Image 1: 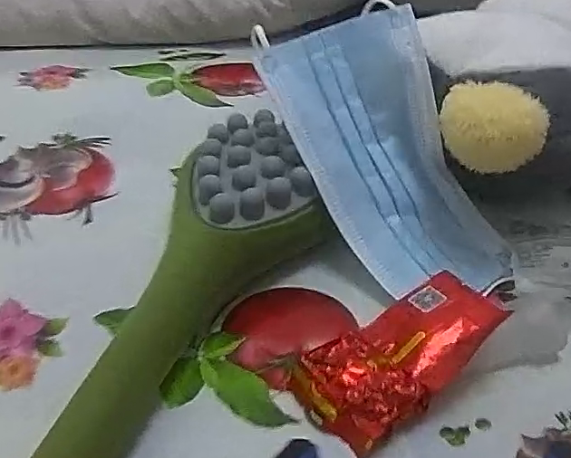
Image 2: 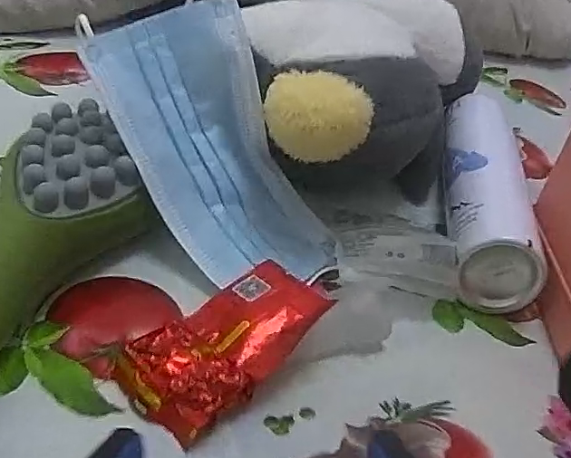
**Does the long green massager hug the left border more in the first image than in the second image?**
no

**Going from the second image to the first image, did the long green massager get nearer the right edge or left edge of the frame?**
right edge

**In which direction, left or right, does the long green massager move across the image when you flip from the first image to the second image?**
left

